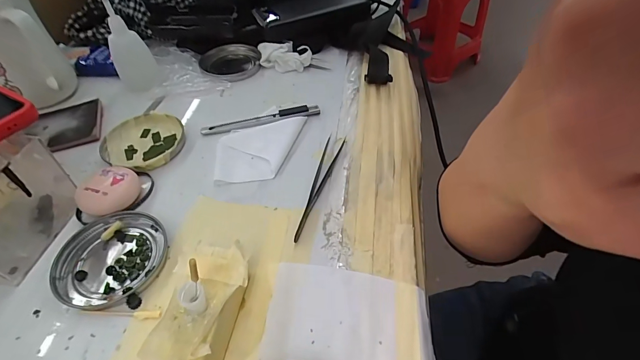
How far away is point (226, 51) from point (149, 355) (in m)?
0.391

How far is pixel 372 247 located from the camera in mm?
265

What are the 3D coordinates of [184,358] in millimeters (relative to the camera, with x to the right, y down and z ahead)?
(-73, 97, 186)

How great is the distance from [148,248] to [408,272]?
20.1cm

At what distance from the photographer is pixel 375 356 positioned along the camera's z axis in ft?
0.696

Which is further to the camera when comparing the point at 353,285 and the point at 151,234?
the point at 151,234

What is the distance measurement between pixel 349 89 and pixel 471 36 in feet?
5.940

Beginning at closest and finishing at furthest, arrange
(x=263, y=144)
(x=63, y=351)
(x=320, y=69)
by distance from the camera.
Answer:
(x=63, y=351), (x=263, y=144), (x=320, y=69)

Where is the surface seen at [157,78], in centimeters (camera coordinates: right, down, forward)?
(-19.9, -12.4, 41.7)

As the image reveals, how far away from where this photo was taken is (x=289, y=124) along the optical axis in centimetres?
35.6

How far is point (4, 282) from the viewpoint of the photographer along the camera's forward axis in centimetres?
25.1

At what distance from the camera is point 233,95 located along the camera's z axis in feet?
1.326

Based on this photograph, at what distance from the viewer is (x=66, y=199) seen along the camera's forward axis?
30.4 cm

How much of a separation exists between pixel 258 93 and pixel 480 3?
1700 millimetres

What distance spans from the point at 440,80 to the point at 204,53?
162.5 cm

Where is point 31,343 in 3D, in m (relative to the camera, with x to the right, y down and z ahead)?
(-0.190, 0.108, 0.224)

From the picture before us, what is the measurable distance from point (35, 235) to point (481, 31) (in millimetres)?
2133

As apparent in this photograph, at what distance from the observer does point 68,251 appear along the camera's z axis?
10.52 inches

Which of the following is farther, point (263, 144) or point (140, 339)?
point (263, 144)

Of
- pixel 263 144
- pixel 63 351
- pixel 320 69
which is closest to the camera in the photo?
pixel 63 351

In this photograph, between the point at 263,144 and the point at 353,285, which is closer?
the point at 353,285

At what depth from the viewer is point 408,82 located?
15.98 inches

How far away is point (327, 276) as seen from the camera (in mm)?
250
